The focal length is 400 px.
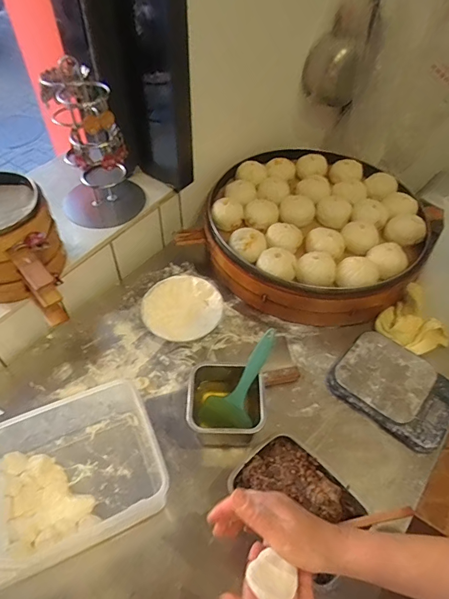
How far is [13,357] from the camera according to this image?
773 millimetres

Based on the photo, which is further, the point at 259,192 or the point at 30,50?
the point at 30,50

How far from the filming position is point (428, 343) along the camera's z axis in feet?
2.486

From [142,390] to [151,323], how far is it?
0.396 ft

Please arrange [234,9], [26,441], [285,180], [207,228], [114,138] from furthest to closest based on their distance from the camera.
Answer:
[234,9], [285,180], [207,228], [114,138], [26,441]

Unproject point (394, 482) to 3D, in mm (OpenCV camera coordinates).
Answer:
(272, 292, 642)

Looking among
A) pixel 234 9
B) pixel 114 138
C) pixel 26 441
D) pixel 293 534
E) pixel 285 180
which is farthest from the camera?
pixel 234 9

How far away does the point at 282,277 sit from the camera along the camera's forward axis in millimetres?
780

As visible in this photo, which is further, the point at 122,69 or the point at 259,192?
the point at 259,192

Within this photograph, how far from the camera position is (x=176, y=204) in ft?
3.194

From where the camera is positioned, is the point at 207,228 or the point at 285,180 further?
the point at 285,180

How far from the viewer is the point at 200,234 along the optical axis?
91.1 cm

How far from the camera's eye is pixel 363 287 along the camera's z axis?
2.511 ft

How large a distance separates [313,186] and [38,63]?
105.1 centimetres

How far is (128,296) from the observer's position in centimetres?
85.6

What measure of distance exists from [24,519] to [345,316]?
2.115 ft

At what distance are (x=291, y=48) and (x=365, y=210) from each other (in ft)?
1.963

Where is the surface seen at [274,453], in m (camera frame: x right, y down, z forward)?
(0.073, 0.228, 0.595)

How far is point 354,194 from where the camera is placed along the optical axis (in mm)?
958

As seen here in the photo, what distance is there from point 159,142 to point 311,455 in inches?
28.02

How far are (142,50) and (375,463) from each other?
85.1 centimetres

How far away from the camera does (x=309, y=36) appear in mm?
1061

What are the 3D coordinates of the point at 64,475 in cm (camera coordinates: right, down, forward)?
(-24.9, 27.3, 62.4)
